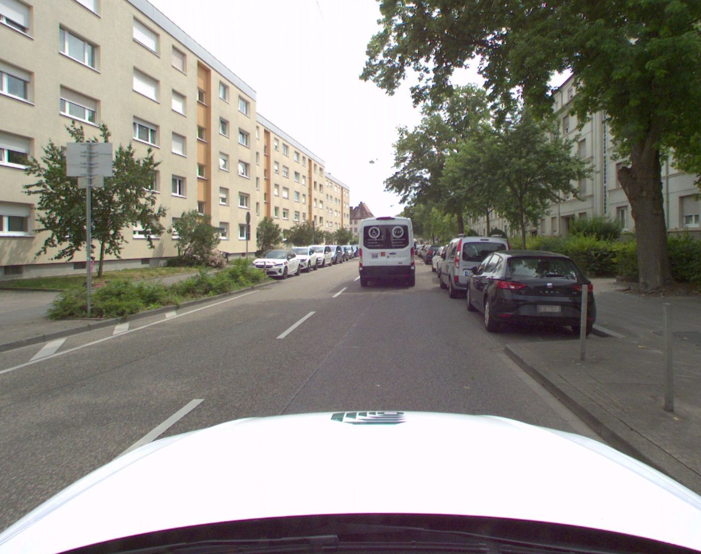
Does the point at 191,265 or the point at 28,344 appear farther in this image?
the point at 191,265

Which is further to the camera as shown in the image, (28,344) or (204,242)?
(204,242)

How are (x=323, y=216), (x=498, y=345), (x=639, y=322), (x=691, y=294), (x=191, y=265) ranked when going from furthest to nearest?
(x=323, y=216) → (x=191, y=265) → (x=691, y=294) → (x=639, y=322) → (x=498, y=345)

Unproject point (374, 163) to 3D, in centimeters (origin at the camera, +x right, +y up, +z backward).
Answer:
(219, 1024, -3975)

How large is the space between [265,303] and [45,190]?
13894mm

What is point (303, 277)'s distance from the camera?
23000 millimetres

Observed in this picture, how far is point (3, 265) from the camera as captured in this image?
17.8 meters

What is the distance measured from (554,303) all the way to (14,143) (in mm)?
21050

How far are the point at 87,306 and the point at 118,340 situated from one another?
3.21m

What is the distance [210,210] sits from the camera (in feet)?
111

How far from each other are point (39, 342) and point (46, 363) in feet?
7.07

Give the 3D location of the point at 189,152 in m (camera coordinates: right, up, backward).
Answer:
(-11.08, 8.57, -30.56)

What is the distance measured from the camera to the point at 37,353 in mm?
7065

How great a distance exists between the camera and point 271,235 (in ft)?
150

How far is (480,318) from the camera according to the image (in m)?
8.99

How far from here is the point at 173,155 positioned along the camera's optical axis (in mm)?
28640

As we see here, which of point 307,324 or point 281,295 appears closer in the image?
point 307,324

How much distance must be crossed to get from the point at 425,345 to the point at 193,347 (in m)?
3.46

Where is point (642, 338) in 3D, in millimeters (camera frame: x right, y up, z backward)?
(4390, -895, -6667)

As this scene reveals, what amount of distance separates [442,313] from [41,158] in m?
18.9

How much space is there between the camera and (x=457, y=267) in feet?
40.9

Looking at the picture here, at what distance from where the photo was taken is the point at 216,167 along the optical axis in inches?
1348

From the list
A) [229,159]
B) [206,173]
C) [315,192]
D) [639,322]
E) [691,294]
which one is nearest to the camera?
[639,322]
